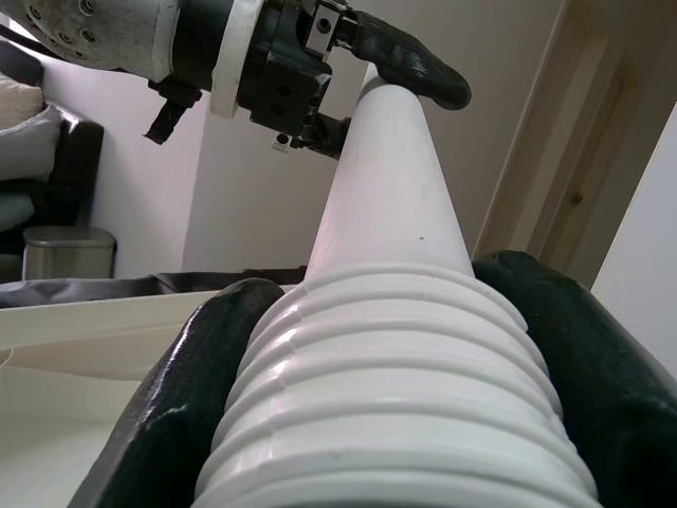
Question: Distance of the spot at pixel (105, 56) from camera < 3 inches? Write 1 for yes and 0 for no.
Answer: 0

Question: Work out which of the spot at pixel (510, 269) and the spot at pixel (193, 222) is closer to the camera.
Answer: spot at pixel (510, 269)

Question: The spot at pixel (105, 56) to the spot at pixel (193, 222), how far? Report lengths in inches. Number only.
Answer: 28.4

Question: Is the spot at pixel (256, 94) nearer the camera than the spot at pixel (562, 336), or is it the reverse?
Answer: spot at pixel (562, 336)

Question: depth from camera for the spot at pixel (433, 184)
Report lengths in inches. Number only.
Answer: 3.8

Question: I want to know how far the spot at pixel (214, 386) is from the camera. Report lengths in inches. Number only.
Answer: 2.5

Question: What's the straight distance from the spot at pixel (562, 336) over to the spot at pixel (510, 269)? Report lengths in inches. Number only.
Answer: 0.6

